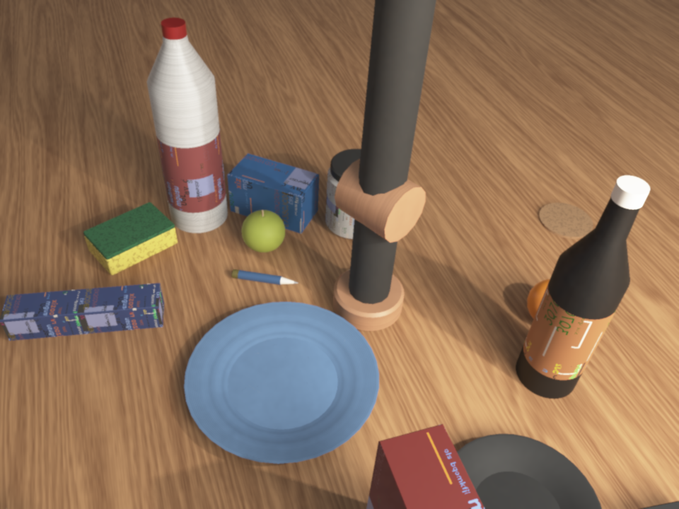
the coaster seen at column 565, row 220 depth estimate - 101.8 cm
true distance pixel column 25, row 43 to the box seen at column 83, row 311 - 88.5 cm
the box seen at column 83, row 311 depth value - 78.3 cm
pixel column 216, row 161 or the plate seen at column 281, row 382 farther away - Pixel column 216, row 161
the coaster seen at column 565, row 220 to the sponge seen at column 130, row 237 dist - 67.8 cm
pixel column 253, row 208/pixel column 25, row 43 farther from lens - Pixel column 25, row 43
